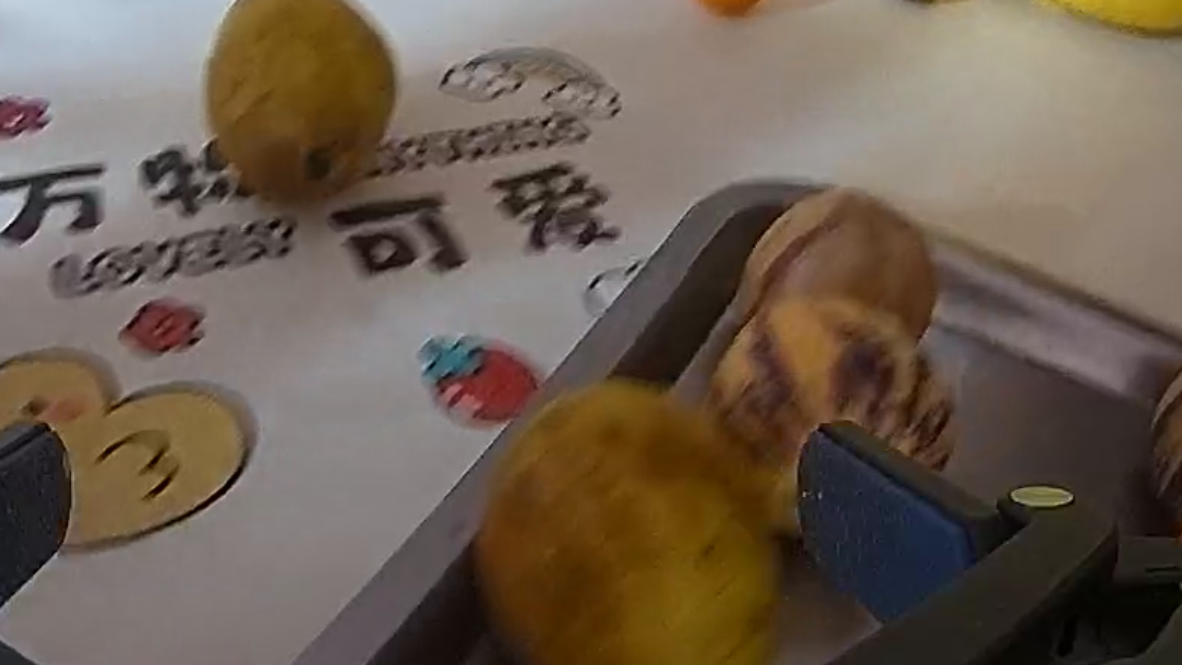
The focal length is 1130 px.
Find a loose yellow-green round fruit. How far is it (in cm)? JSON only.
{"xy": [297, 86], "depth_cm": 28.9}
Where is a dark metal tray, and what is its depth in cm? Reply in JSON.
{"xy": [1049, 336], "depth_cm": 28.1}
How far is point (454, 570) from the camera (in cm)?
20.7
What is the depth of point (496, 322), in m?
0.286
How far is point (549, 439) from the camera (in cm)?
19.4
